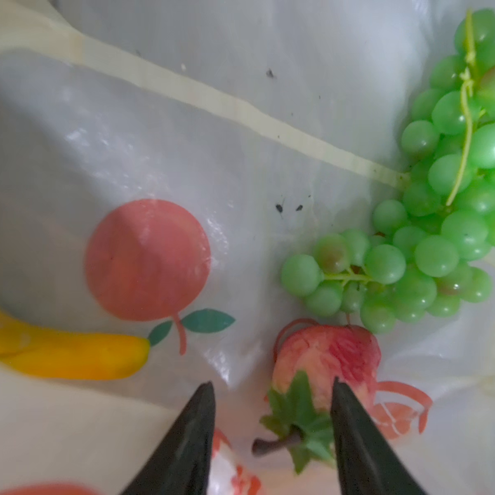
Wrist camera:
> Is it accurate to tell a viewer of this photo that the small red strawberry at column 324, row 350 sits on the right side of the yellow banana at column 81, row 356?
yes
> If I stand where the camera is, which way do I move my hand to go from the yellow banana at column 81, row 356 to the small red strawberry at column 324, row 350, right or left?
right
